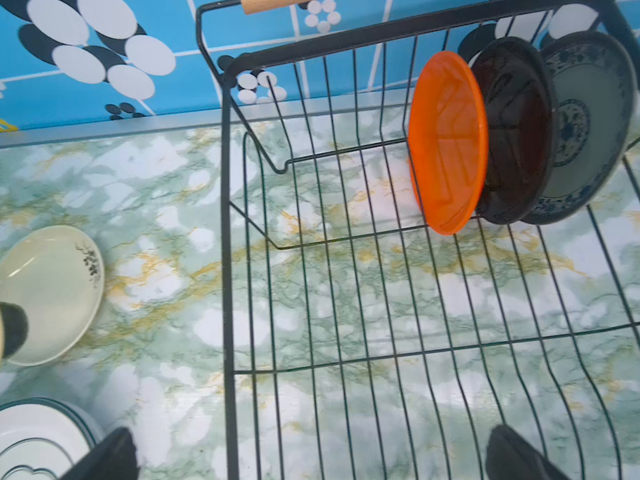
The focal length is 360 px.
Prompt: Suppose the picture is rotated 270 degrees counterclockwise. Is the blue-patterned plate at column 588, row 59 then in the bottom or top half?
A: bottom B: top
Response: A

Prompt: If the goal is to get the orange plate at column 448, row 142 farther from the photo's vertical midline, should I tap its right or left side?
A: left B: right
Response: A

